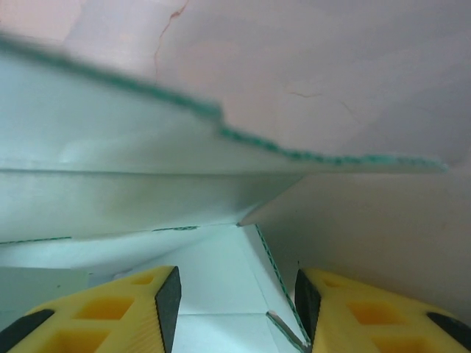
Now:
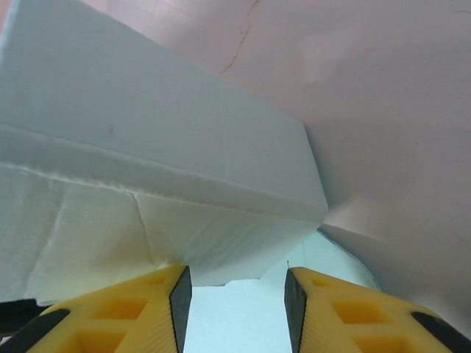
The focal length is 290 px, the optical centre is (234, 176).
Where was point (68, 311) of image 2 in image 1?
on the gripper
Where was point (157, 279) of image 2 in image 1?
on the gripper
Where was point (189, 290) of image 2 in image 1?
on the gripper
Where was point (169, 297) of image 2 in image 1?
on the gripper
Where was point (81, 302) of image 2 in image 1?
on the gripper
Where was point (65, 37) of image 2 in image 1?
out of view
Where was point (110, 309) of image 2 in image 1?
on the gripper
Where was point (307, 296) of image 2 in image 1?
on the gripper
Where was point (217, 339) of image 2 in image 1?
out of view
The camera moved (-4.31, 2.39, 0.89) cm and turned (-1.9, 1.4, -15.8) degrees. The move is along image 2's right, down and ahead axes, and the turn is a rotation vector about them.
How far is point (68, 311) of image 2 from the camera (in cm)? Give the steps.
Match in image 1: it moves with the camera, so can't triangulate
Depth by eye ≈ 6.3 cm
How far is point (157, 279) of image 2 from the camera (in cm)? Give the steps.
Match in image 1: it moves with the camera, so can't triangulate
Depth by eye ≈ 8.0 cm
